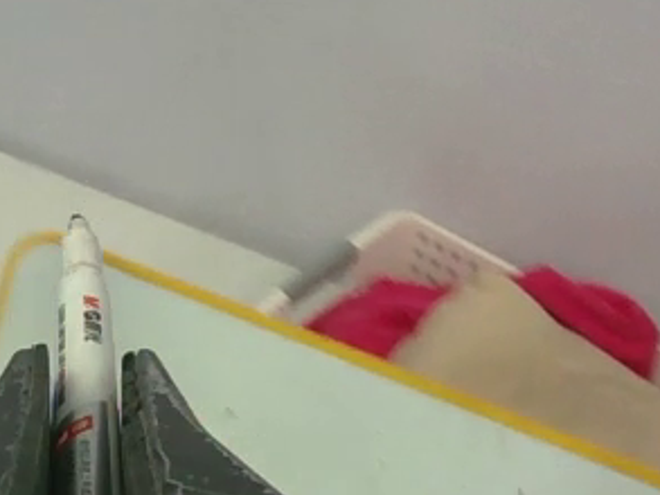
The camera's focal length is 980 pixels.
Q1. the camera and the surface at (248, 347) more than 10 inches apart?
Options: Yes | No
A1. Yes

Q2. Say whether the surface at (366, 75) is located less than 19 inches from the camera that shot this.
Options: No | Yes
A2. No

Q3. What's the distance to the surface at (120, 79) from the camera position?
Options: 17.0 inches | 33.0 inches | 8.7 inches | 4.5 inches
A3. 33.0 inches

Q4. the depth at the surface at (64, 363)?
Options: 1.3 inches | 2.7 inches | 5.7 inches | 11.7 inches
A4. 5.7 inches

Q5. Is the surface at (516, 158) set back farther from the camera than the surface at (170, 460)?
Options: No | Yes
A5. Yes

Q6. How far away does the surface at (100, 343) sit from the point where this was shot?
Options: 3.7 inches | 6.0 inches | 2.3 inches | 9.7 inches
A6. 6.0 inches

Q7. Tell me the distance between the surface at (248, 347) and the surface at (64, 363).
Options: 12.2 inches | 19.2 inches
A7. 12.2 inches

Q8. What's the 3D distance the surface at (100, 343) to the surface at (516, 158)?
Options: 24.3 inches | 12.7 inches
A8. 24.3 inches

